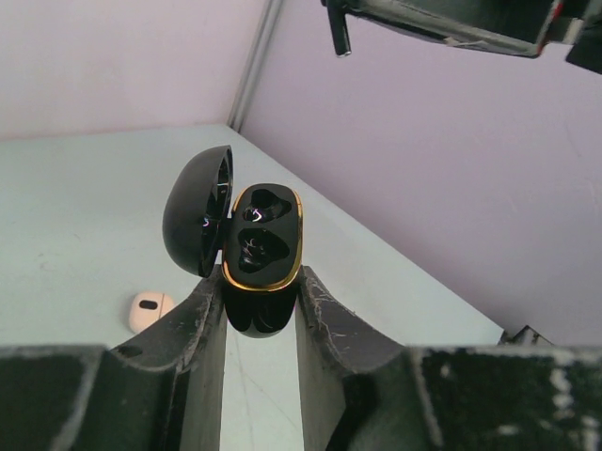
Work out how far the point at (266, 303) is from the camera's viewpoint. Measure in mm. Leave out the unit.
=> 114
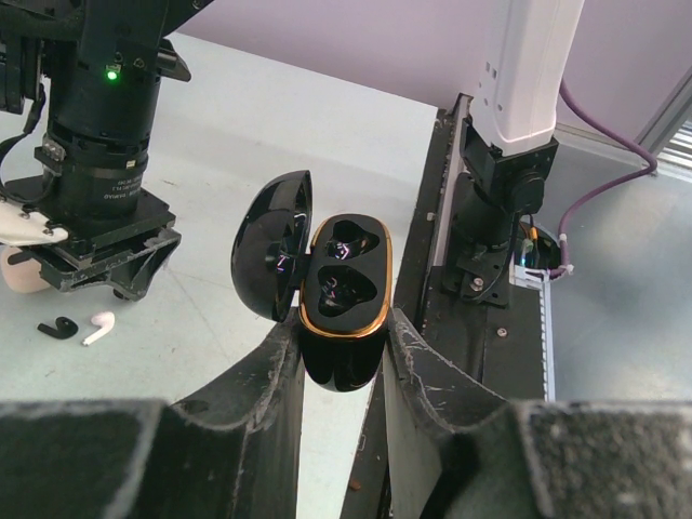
Work out how far the point at (82, 395) is from the camera's viewpoint. Measure in mm. Leave out the unit.
=> 353
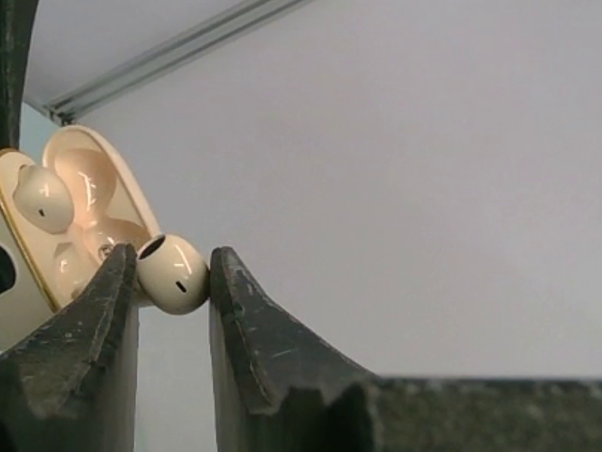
Work out how far the point at (455, 193) is from the camera's viewpoint. Measure in mm. Leave out the unit.
=> 767
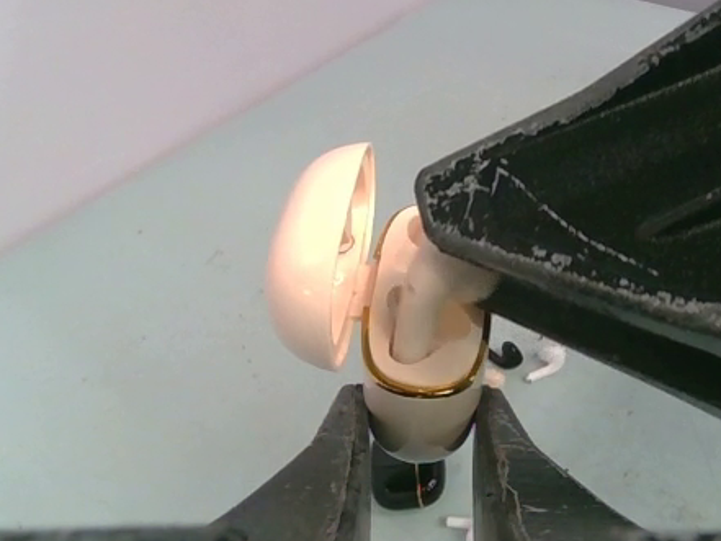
Work out how far the point at (409, 334) is from the camera's viewpoint. Measure in mm. Leave out the unit.
=> 116
